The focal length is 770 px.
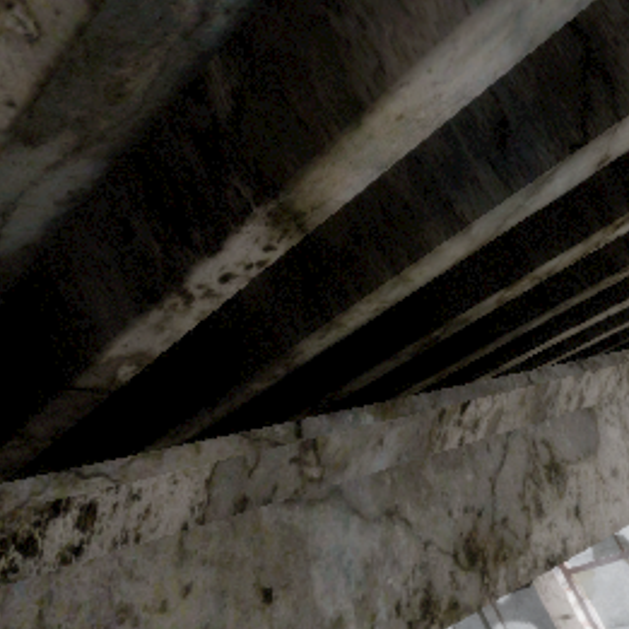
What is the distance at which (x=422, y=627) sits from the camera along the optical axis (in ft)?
5.35

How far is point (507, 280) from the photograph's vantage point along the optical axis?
6.21ft

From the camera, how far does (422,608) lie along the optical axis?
1.64 metres

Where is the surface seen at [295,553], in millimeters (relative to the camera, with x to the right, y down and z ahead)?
(-49, 383, 1393)

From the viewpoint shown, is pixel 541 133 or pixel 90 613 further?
pixel 541 133

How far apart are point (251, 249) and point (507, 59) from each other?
0.40m

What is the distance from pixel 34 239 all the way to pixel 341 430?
643 mm

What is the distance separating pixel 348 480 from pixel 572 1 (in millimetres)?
965

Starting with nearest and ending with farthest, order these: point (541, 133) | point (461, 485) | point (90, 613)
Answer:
point (90, 613), point (541, 133), point (461, 485)

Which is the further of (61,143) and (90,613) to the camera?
(90,613)

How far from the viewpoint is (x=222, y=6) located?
812 mm

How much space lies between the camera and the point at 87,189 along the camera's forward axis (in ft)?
3.43

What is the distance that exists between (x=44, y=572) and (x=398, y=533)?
764 millimetres

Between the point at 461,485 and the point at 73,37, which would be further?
the point at 461,485

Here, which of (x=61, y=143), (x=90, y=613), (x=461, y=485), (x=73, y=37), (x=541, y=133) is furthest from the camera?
(x=461, y=485)

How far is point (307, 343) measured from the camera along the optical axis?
1.65m

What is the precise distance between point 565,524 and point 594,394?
375 millimetres

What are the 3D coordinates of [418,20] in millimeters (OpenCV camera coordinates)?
(100, -296, 762)

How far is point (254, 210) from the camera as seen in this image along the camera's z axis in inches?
37.1

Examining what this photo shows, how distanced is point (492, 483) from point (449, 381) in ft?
4.45

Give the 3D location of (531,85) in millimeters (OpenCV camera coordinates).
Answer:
(322, -359, 1220)

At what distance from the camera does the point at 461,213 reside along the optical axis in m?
1.35

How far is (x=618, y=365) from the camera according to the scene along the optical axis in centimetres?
235
